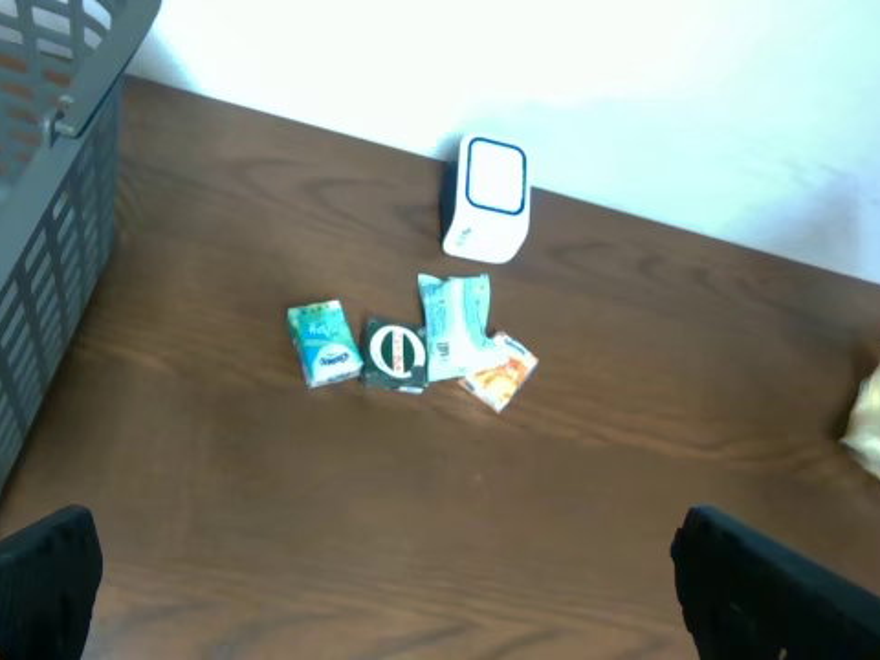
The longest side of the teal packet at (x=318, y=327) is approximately 76 mm.
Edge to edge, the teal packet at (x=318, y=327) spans 52 mm.
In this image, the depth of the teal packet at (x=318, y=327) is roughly 557 mm.
